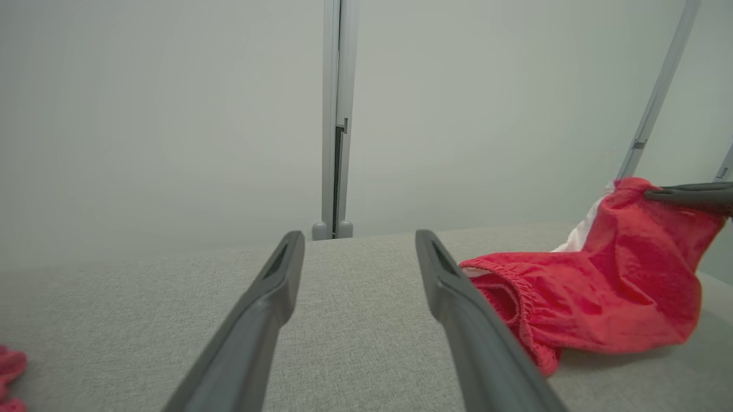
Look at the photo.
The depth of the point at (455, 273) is 3.3 in.
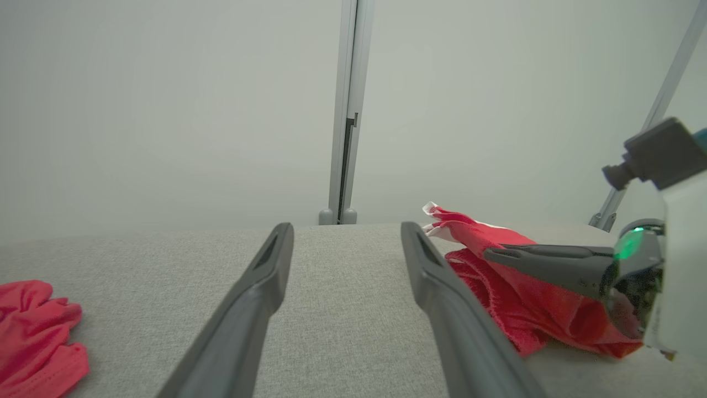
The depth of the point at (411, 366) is 8.5 in.
